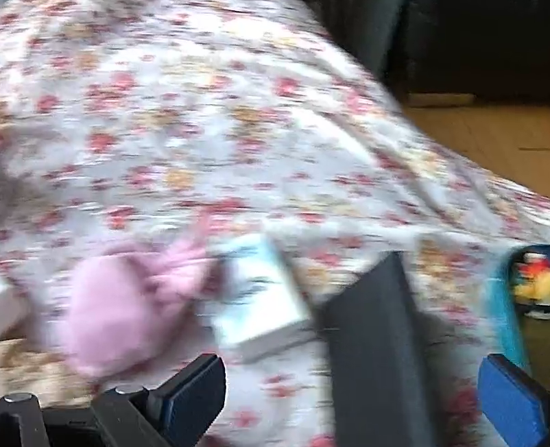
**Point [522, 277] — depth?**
0.32 m.

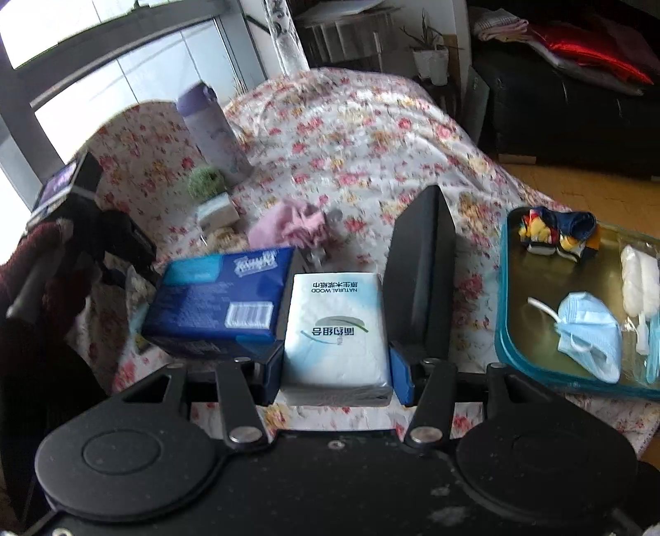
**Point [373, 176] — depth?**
0.37 m.

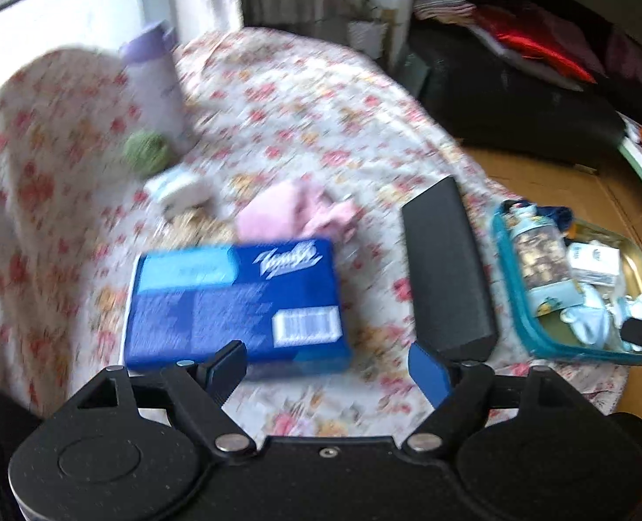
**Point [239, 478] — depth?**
0.05 m.

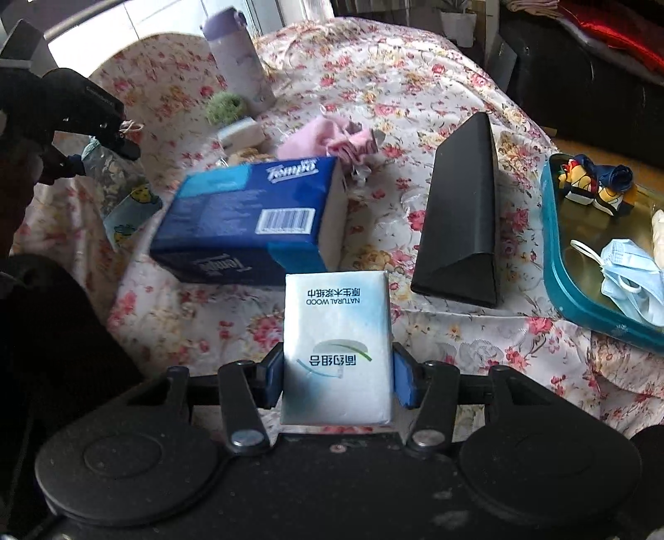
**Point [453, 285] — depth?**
0.19 m.

